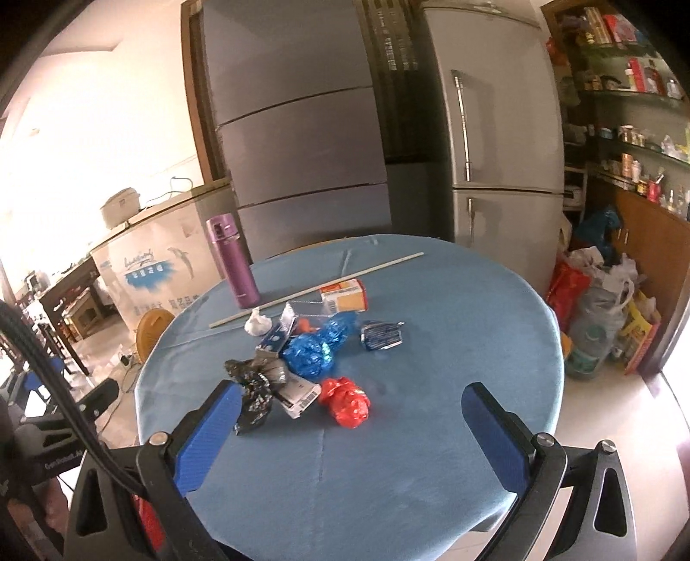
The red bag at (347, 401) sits 29.0cm from the camera.
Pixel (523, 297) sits 47.2cm from the camera.
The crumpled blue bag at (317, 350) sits 36.5cm from the camera.
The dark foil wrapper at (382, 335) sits 41.3cm from the camera.
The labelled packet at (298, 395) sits 30.4cm from the camera.
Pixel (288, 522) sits 21.0cm from the camera.
